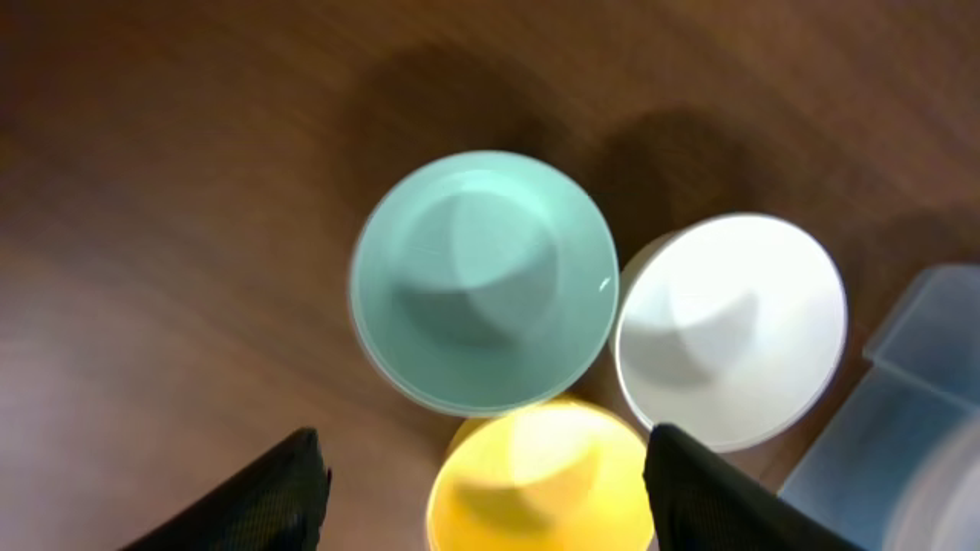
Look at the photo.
1. Current distance from fingertips to the mint cup in inches?
7.0
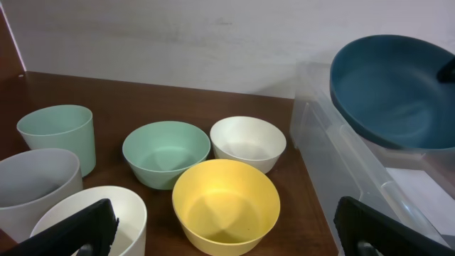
2. Current distance from fingertips to the white cup at (40, 173) in inches?
9.6
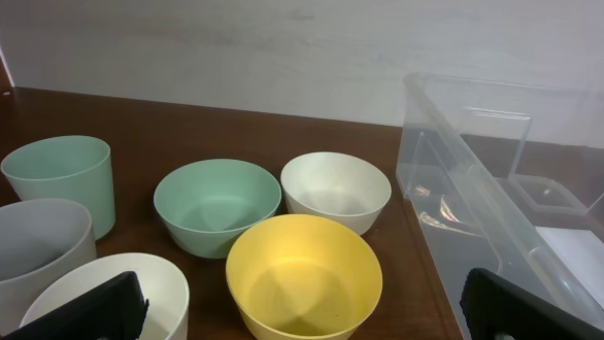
3. Current distance from fingertips to the mint cup at (57, 168) in inches?
12.7
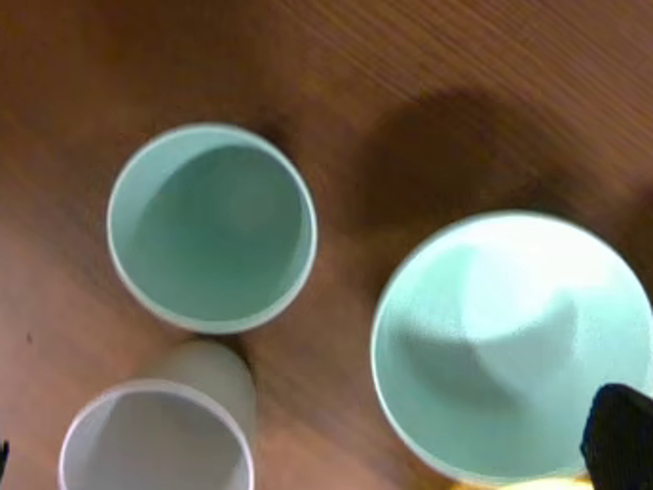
4. Current distance from fingertips to the white cup at (156, 470) in inches?
8.7
